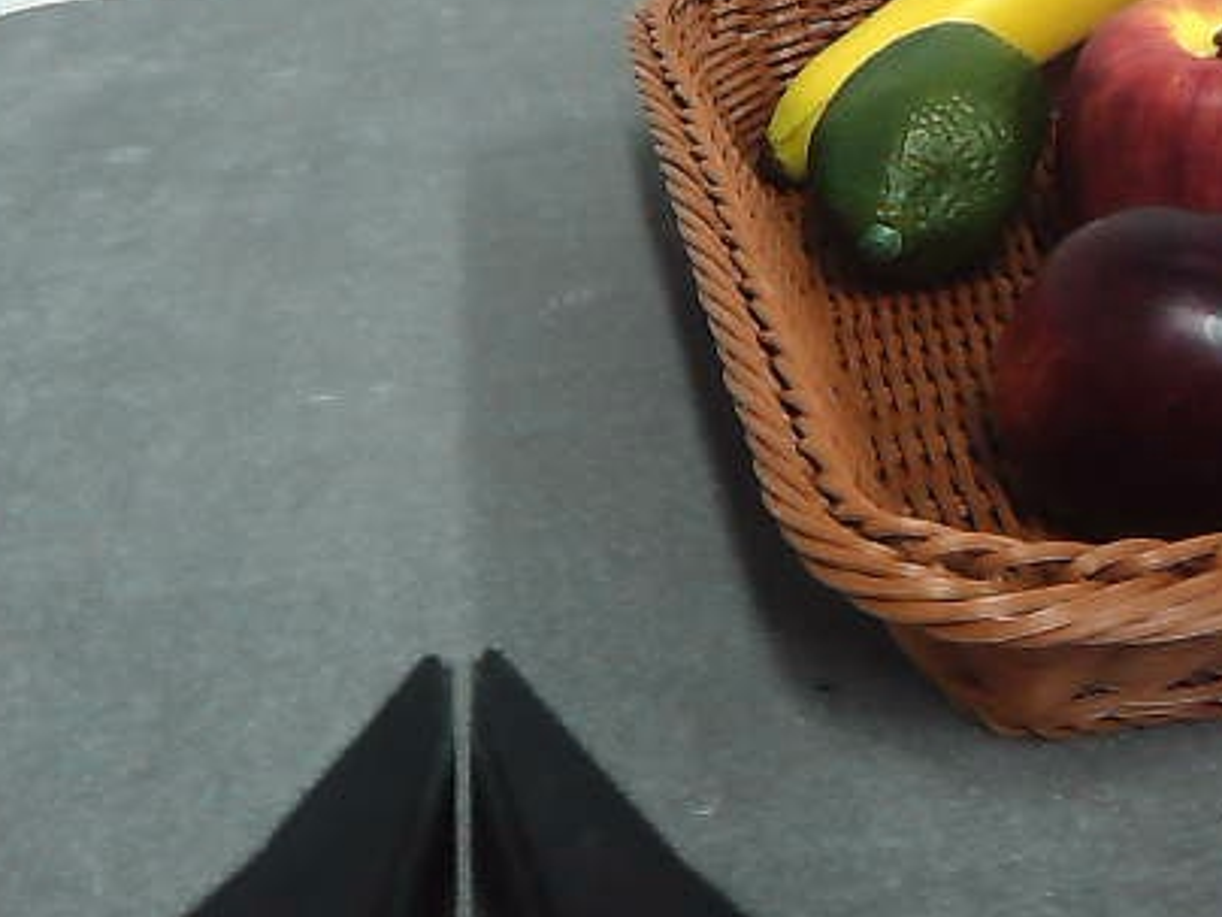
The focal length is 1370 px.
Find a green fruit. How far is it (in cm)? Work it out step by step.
Location: (930, 143)
Edge pixels: (837, 96), (1018, 205)
Size in pixels = sqrt((1018 - 837)^2 + (205 - 96)^2) = 211 px
Real size: about 5.3 cm
Distance from the camera = focal length * real size / size in pixels = 1370 * 5.3 / 211 = 34.4 cm
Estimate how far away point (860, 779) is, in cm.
25.1
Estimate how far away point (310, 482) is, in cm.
34.7
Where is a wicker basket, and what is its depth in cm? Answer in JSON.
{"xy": [1051, 634], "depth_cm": 20.3}
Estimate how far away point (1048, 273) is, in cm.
27.0
